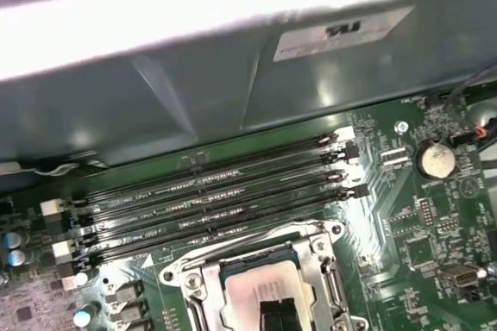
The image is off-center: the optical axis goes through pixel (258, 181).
[request] Hey, could you tell me where the coin battery sits relative to the gripper camera? Give me x, y, z in centimetres, with the axes defined as x right, y down, z forward.
[reply] (9.8, -1.2, 19.1)
